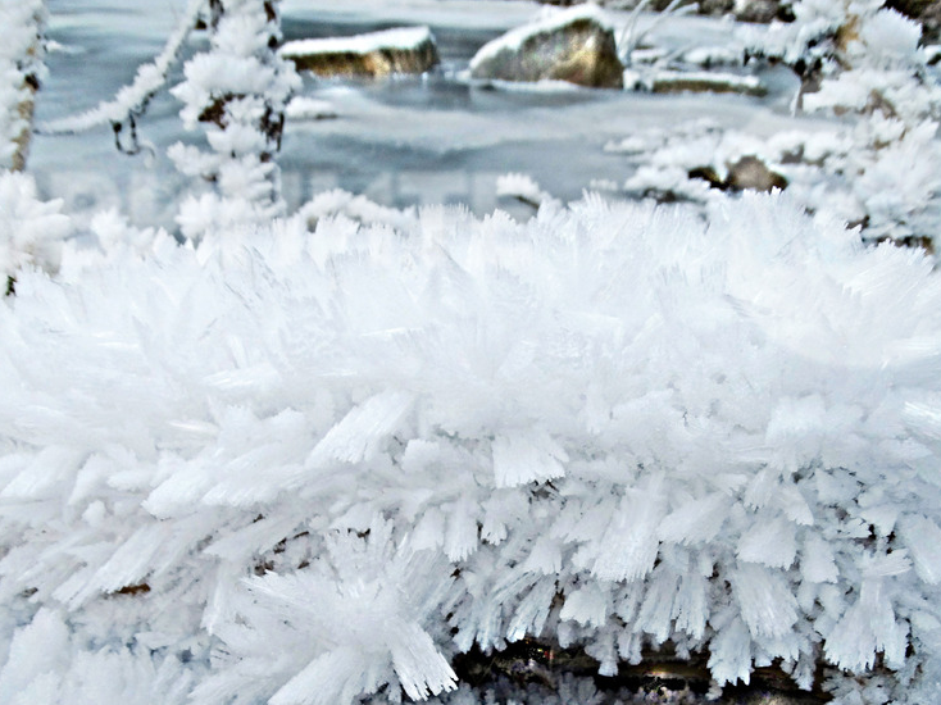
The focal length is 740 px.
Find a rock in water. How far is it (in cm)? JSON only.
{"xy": [366, 54], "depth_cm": 190.0}
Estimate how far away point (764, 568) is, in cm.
56.4
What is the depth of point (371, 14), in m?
1.861
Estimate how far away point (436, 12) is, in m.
1.896
